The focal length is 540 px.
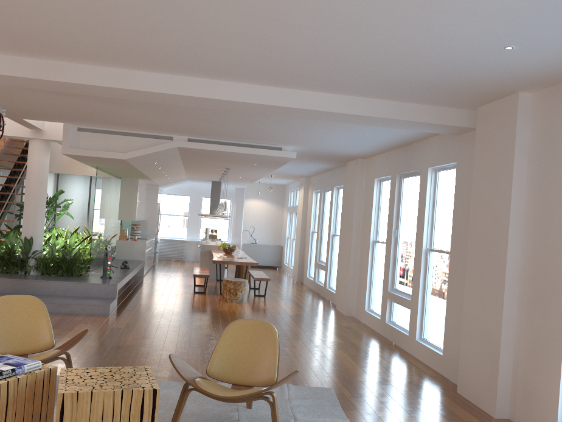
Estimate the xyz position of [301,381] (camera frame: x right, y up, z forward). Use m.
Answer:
(0.20, -1.66, 5.23)

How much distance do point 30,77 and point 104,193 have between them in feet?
20.0

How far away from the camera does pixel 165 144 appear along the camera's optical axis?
804 centimetres

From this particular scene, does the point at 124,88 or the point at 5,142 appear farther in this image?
the point at 5,142

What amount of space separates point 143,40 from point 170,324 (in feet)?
14.7

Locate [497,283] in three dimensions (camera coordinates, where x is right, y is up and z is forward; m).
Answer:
(1.90, -0.63, 4.68)

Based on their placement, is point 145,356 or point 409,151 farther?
point 409,151

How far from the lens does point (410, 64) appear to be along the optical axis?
13.4ft

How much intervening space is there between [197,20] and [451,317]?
4.01 metres

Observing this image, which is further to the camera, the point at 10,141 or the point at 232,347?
the point at 10,141

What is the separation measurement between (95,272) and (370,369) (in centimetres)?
585

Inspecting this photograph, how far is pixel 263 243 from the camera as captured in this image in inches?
697

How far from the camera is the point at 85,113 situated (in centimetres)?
688

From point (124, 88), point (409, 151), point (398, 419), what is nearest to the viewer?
point (398, 419)

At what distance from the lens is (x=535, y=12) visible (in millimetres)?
2964

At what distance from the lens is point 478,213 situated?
5.09 meters

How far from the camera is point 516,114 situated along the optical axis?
4600 millimetres

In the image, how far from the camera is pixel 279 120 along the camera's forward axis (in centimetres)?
632

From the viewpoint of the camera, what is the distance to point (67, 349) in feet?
13.9

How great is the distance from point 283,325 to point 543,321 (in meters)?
4.36

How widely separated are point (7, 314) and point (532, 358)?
4347 mm

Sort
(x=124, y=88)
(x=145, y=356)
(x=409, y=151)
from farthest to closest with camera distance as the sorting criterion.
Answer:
(x=409, y=151), (x=145, y=356), (x=124, y=88)

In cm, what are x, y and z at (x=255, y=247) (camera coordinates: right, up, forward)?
(-80, -117, 1724)
